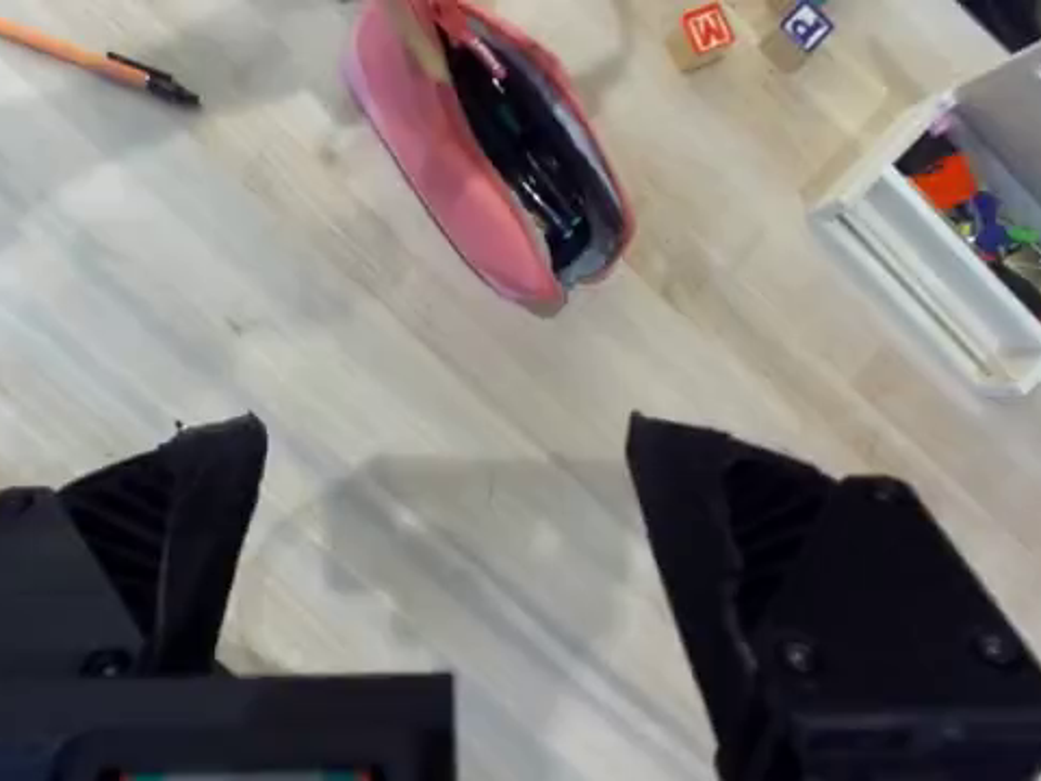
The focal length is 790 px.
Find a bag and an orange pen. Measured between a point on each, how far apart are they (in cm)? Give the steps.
Bag: at (476, 183), depth ≈ 47.4 cm
Orange pen: at (87, 59), depth ≈ 51.5 cm
Difference across the image ≈ 26.6 cm
Depth difference = 51.5 - 47.4 = 4.1 cm
Total distance = √(difference across the image² + depth difference²) = √(26.6² + 4.1²) = 26.9 cm
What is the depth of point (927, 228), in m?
0.533
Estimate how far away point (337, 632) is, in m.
0.524
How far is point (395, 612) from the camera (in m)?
0.528
